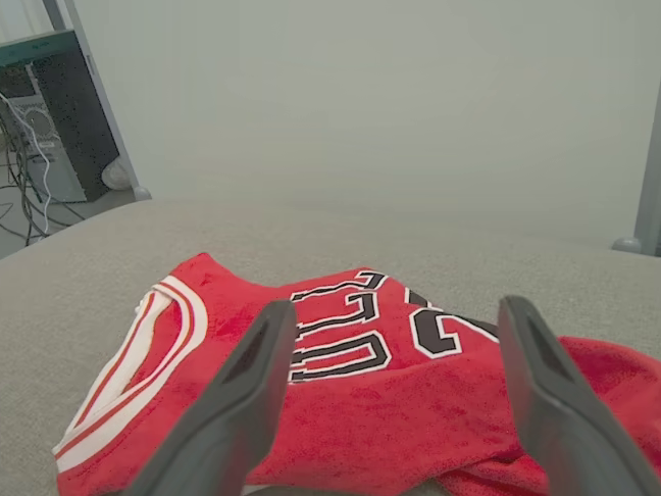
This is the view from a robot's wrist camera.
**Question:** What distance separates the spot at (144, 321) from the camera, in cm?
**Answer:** approximately 37.1 centimeters

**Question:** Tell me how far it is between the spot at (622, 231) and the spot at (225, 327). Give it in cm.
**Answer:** approximately 59.2 centimeters

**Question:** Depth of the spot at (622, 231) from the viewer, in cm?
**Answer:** approximately 67.5 centimeters

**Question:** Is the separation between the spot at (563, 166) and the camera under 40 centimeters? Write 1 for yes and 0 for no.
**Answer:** 0

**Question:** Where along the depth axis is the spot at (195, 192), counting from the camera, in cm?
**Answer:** approximately 107.8 centimeters

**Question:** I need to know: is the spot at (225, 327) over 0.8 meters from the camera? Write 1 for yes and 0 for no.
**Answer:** 0

